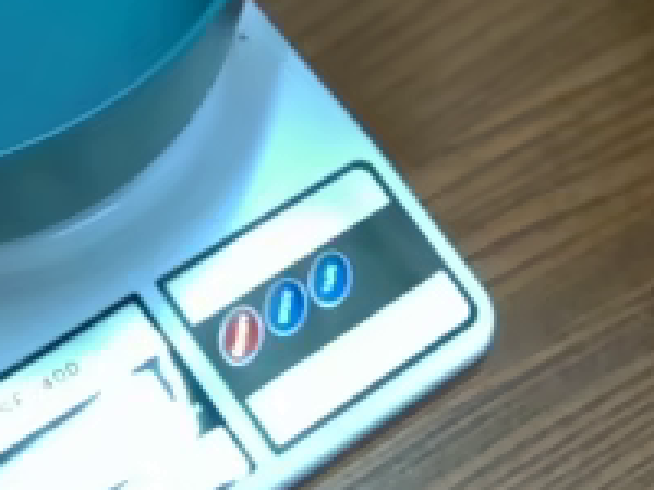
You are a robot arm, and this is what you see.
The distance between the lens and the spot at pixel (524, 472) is 27.9 cm.
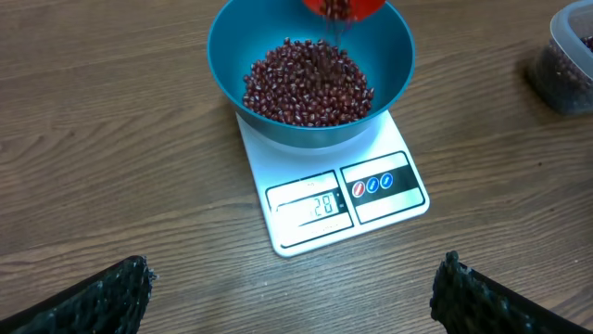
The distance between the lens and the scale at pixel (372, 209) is 27.5 cm.
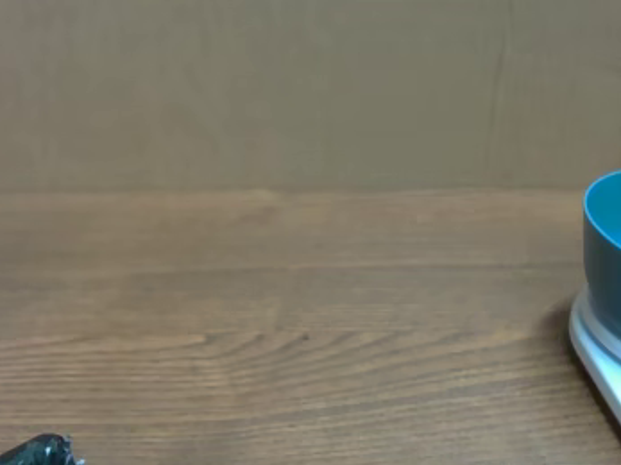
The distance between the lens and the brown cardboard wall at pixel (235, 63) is 57.1 cm.
